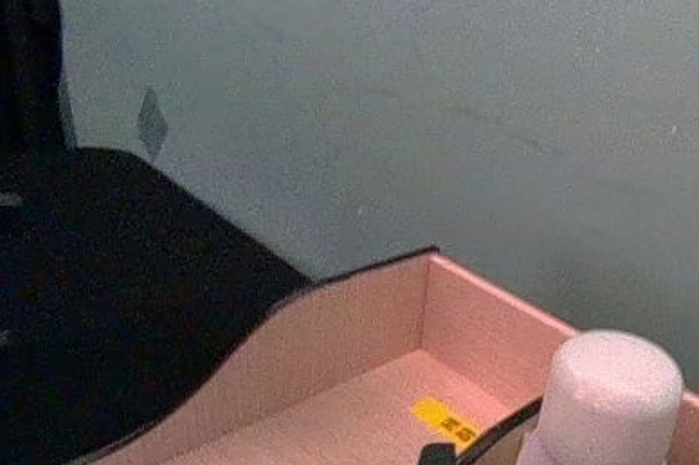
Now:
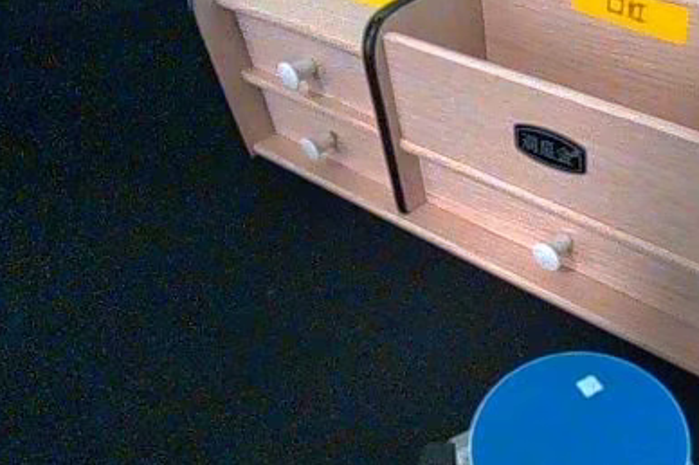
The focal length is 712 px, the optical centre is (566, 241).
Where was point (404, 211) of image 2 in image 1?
out of view
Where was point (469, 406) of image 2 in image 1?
out of view
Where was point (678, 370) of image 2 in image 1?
out of view
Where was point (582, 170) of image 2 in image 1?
out of view
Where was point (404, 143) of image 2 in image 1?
out of view
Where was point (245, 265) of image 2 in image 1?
out of view
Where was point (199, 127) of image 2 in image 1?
out of view
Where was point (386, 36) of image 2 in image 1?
out of view
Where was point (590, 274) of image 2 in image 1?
out of view
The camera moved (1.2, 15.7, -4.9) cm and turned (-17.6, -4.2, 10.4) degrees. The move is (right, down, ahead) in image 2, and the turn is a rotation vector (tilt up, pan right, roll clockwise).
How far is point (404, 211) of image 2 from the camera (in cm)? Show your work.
Same point in image 1: out of view, so can't triangulate
Depth by eye ≈ 31.4 cm
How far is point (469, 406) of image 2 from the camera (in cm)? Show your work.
Same point in image 1: out of view, so can't triangulate
Depth by eye ≈ 24.6 cm
